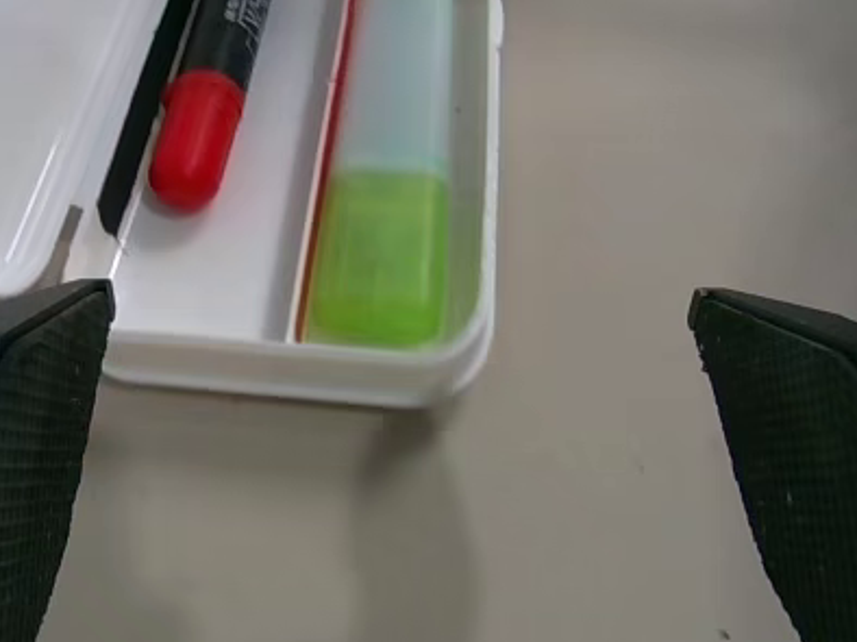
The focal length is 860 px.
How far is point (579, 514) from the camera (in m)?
0.155
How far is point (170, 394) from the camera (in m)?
0.177
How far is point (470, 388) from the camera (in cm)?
17.4
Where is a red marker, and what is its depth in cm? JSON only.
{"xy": [205, 99], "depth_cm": 19.4}
